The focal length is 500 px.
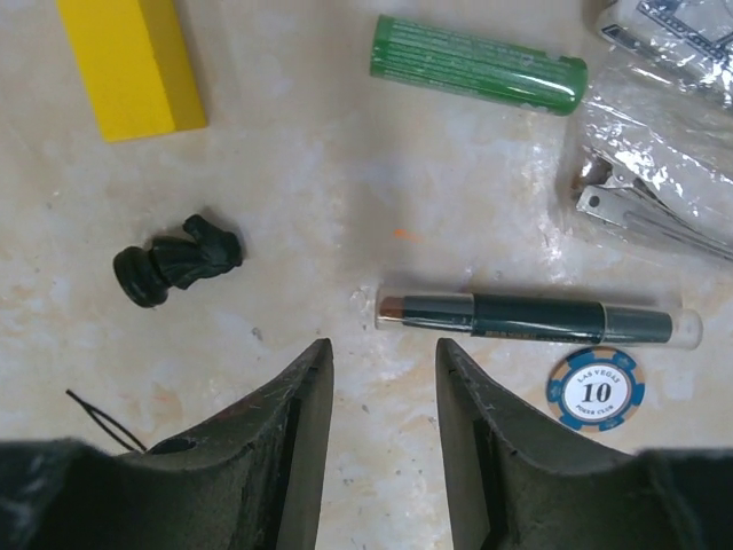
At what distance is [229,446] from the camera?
0.239 feet

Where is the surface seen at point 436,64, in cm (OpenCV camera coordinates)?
(2.2, -6.5, 15.2)

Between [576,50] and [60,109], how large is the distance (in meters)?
0.184

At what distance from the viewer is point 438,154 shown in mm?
178

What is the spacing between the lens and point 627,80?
0.516 ft

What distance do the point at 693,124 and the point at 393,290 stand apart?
0.120m

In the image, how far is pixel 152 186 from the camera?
0.631 ft

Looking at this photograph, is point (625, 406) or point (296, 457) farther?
point (625, 406)

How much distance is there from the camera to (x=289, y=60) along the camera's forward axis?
6.80 inches

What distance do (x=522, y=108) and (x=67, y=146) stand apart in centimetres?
16.6

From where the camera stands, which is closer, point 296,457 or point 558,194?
point 296,457

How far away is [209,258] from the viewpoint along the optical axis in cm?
18.7

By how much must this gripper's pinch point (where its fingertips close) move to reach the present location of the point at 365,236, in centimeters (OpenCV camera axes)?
(-0.6, -3.6, 4.2)

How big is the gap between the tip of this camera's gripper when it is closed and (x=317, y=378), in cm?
4.2

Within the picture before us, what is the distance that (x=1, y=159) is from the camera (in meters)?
0.195

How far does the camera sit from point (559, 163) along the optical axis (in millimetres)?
174

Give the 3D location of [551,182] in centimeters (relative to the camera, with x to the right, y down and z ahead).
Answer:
(6.8, -3.4, 17.7)

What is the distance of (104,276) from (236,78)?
0.097 m

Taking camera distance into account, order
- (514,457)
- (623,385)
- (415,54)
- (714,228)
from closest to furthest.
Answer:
(514,457) → (415,54) → (714,228) → (623,385)

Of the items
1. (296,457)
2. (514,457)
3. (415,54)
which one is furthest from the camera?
(415,54)

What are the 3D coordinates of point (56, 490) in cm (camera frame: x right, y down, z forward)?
(-2.0, 1.4, 3.3)

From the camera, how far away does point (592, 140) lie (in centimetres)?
16.8

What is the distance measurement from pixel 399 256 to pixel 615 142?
0.087 metres

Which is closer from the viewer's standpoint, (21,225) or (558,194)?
(558,194)

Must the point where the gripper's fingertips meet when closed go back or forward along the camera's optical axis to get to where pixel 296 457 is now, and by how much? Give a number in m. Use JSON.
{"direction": "back", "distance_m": 0.062}

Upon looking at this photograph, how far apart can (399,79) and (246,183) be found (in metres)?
0.069

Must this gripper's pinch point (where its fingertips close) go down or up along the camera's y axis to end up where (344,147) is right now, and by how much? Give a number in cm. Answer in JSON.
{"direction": "up", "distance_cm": 6.8}
